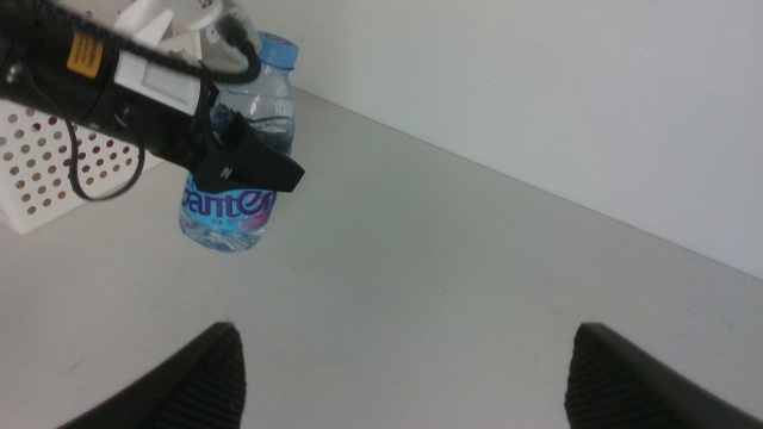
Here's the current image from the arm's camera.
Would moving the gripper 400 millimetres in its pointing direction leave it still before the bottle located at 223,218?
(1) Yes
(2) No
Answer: 2
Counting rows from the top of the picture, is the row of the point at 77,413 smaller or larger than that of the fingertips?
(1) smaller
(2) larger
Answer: 2
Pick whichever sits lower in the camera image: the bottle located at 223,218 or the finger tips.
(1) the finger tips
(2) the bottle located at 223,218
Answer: 1
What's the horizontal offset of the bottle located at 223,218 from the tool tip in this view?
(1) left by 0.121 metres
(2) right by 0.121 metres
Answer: 1
